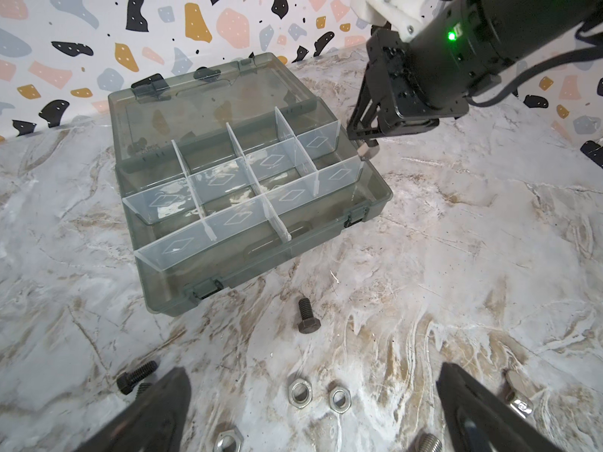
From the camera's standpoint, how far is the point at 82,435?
245 mm

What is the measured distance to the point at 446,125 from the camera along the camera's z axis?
0.439 m

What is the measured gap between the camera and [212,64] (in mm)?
496

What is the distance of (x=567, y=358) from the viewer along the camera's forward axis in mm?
267

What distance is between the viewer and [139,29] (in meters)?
0.414

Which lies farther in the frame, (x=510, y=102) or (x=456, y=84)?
(x=510, y=102)

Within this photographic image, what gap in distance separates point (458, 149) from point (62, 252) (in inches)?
22.92

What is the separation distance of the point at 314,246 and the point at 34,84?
0.476 meters

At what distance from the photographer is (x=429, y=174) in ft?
1.272

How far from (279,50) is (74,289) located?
1.660ft

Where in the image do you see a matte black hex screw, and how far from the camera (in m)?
[305, 315], 0.280 m

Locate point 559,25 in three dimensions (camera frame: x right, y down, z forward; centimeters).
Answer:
(13.7, -9.9, 13.0)

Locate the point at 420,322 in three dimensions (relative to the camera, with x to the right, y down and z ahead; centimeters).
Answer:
(14.0, 10.7, 28.7)

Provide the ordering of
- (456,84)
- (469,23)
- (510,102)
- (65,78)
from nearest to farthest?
1. (469,23)
2. (456,84)
3. (65,78)
4. (510,102)

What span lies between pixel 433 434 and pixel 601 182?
46.1 cm

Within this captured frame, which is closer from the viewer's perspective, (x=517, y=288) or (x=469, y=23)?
(x=469, y=23)

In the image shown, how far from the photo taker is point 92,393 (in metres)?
0.260

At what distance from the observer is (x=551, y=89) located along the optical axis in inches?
18.87
